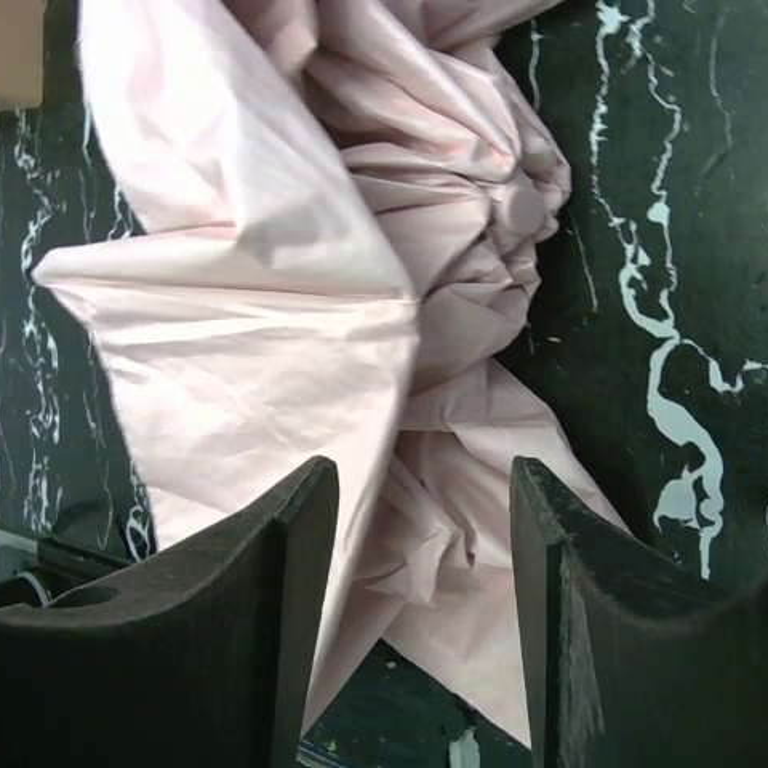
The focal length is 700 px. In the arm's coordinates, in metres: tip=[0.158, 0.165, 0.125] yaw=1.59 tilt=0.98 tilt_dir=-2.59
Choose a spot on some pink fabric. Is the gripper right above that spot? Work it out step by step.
Pink fabric: pixel (338, 167)
Spot straight below the gripper: (630, 418)
Gap right in the picture ≈ -0.031 m
Gap up in the picture ≈ 0.071 m
Picture right, in the arm's axes = (cos(yaw), sin(yaw)) = (cos(1.59), sin(1.59)) = (-0.019, 1.000)
Picture up, in the arm's axes = (-sin(yaw), cos(yaw)) = (-1.000, -0.019)
Move = gap right × picture right + gap up × picture up = -0.031 × (-0.019, 1.000) + 0.071 × (-1.000, -0.019) = (-0.070, -0.032) m
Target = tip + move = (0.158, 0.165) + (-0.070, -0.032) = (0.088, 0.133) m
Length of the move = √((-0.070)² + (-0.032)²) = 0.077 m
Lined up (within 0.02 m)? 0.077 ≥ 0.02, so no
